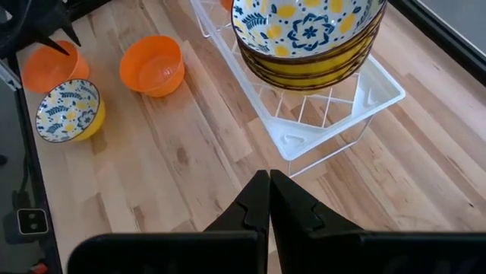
object width the orange bowl seen at (153, 71) - 12.1 centimeters
farthest of the top bowl seen at (285, 29) and the orange bowl seen at (153, 71) - the orange bowl
